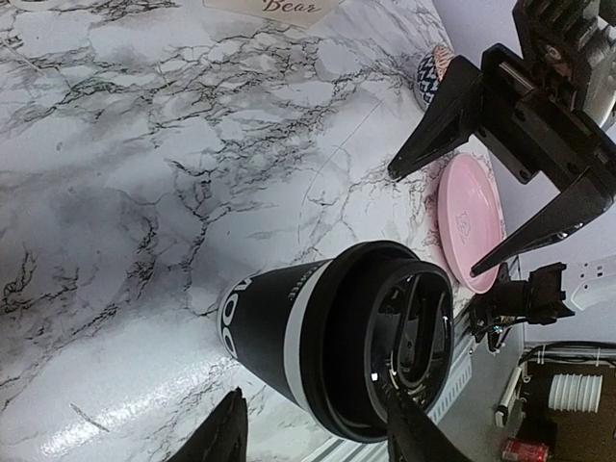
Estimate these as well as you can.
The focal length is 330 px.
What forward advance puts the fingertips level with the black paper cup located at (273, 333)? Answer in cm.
It's 4 cm.
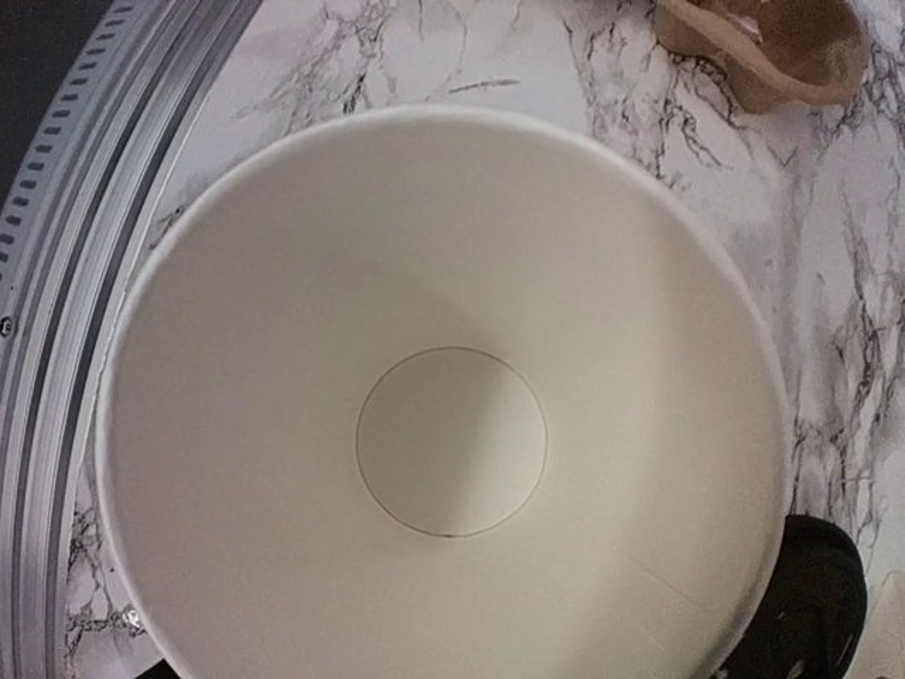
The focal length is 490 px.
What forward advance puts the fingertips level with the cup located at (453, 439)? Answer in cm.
It's 5 cm.
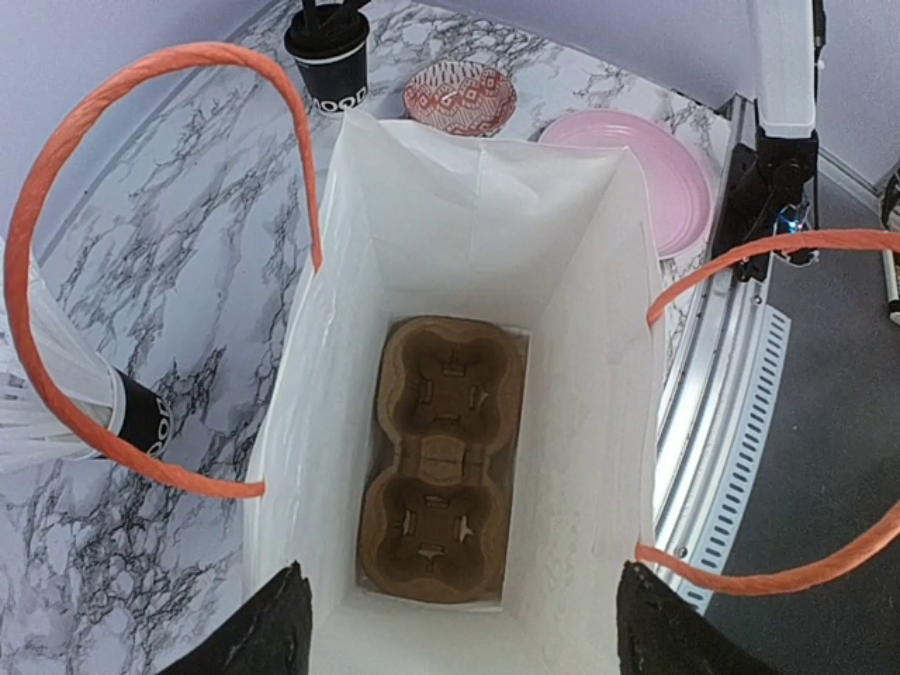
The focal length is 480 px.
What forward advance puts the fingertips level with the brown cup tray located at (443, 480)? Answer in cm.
It's 20 cm.
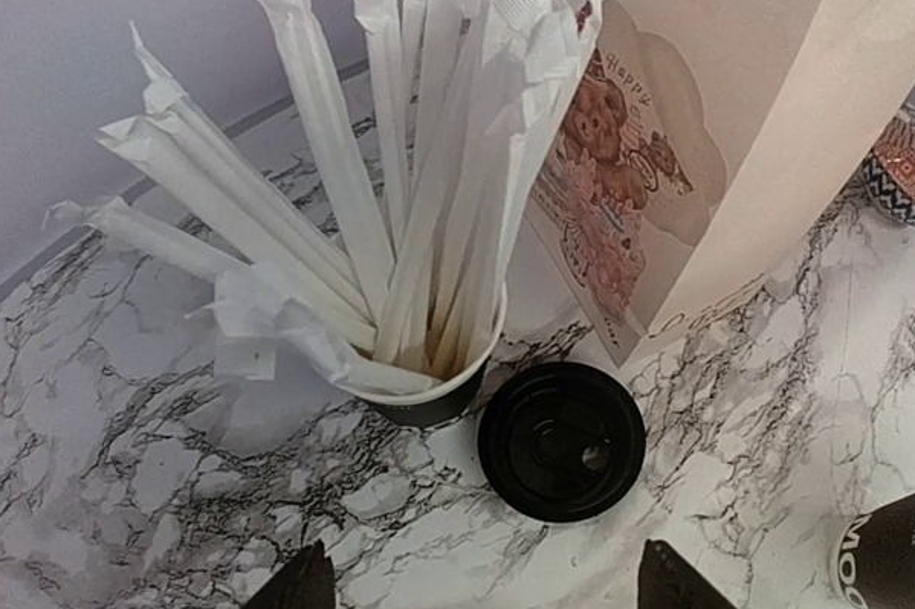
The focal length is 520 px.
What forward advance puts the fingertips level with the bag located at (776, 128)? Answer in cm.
It's 8 cm.
